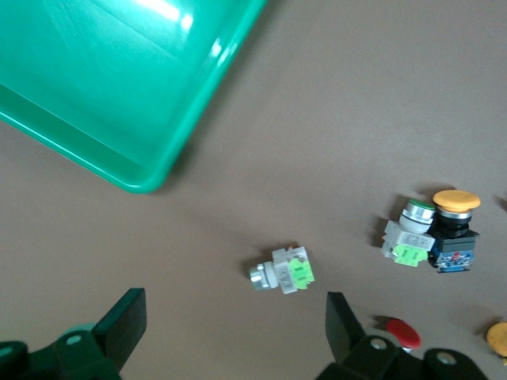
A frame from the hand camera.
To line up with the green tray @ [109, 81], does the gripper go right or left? left
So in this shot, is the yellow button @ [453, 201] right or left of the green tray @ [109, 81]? right
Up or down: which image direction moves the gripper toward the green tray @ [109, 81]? up
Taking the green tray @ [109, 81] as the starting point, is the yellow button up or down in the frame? down
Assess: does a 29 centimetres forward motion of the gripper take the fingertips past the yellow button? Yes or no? Yes.
